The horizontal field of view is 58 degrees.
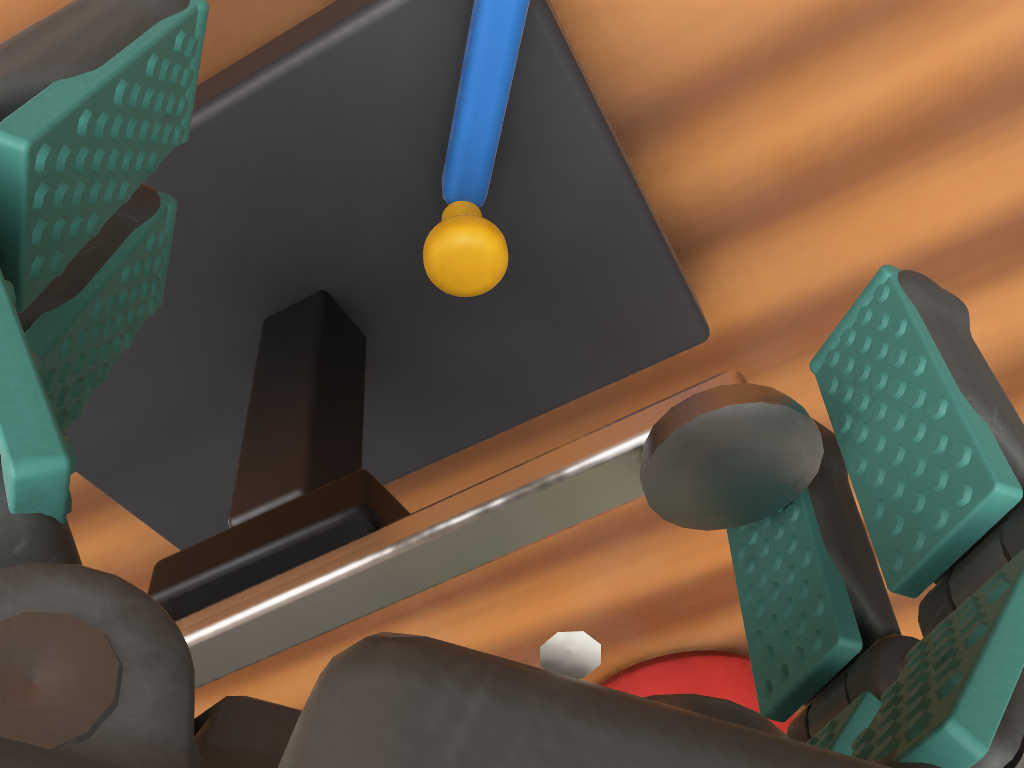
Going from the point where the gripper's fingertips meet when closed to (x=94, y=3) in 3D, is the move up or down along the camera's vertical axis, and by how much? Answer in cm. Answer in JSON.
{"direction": "up", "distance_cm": 3.2}

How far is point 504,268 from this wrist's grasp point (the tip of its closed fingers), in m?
0.039

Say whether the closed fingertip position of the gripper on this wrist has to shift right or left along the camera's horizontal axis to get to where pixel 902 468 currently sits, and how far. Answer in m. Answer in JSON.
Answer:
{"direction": "right", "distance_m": 0.050}

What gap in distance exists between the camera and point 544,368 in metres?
0.228

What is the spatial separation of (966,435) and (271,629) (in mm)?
109

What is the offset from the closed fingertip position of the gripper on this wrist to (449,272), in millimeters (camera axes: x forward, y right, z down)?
(36, -10, -9)

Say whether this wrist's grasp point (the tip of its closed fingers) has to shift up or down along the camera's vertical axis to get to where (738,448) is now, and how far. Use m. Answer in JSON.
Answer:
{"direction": "down", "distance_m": 0.020}

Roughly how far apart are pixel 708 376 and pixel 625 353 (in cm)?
4.3

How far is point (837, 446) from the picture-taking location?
0.486 ft

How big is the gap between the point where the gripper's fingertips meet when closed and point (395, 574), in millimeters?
47

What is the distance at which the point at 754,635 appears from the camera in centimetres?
13.5

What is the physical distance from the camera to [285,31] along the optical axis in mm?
186

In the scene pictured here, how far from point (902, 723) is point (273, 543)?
0.102m

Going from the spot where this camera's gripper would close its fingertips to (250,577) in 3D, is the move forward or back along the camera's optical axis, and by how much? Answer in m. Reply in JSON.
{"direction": "forward", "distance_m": 0.020}

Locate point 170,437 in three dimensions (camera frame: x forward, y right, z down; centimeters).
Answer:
(23.1, -8.6, 1.3)

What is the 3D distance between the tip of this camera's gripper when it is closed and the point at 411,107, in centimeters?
6.4

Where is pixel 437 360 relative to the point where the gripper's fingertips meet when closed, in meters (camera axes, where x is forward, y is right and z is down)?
(0.087, -0.017, 0.006)

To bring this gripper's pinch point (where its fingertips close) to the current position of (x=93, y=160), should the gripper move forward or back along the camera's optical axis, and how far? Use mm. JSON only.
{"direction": "back", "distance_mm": 38}

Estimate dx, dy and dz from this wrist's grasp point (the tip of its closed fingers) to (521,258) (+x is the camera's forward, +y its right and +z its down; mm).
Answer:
(70, 4, -16)

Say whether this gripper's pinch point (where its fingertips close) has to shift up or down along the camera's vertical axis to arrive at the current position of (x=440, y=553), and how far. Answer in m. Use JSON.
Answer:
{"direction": "down", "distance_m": 0.038}
